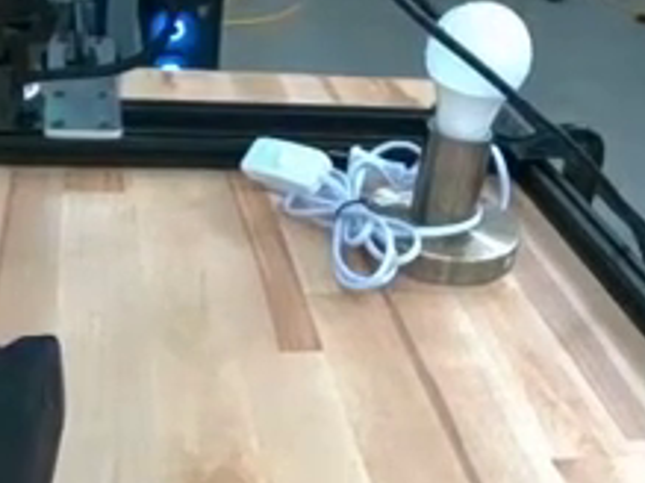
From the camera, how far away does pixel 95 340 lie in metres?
0.472

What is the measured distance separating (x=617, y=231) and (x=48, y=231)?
0.355 metres

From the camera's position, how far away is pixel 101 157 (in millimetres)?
633

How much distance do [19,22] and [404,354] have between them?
0.311 m

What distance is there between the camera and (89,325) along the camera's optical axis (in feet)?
1.587

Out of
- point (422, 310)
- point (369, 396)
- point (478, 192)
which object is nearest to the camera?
point (369, 396)

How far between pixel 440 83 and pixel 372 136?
0.556ft

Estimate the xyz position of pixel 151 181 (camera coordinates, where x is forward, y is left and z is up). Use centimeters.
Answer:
(62.8, 11.2, 4.0)

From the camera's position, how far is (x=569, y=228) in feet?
2.059

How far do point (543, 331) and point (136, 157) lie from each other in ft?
0.940

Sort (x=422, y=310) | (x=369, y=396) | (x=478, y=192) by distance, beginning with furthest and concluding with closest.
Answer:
(x=478, y=192)
(x=422, y=310)
(x=369, y=396)

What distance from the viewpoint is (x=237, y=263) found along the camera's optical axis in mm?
553

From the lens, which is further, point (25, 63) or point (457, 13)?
point (25, 63)

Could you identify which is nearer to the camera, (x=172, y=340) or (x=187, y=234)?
(x=172, y=340)

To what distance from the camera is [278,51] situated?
3.254 metres

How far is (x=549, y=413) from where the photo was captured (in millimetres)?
470

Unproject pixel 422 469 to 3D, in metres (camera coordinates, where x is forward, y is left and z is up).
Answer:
(0.425, -0.044, -0.100)

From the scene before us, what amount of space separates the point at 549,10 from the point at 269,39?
177.9 cm

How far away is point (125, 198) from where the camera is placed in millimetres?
603

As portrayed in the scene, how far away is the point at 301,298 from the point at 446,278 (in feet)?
0.298

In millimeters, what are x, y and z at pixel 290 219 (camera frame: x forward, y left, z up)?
(607, 21, 14)

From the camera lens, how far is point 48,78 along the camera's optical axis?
0.638 meters

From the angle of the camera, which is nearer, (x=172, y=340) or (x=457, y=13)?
(x=172, y=340)
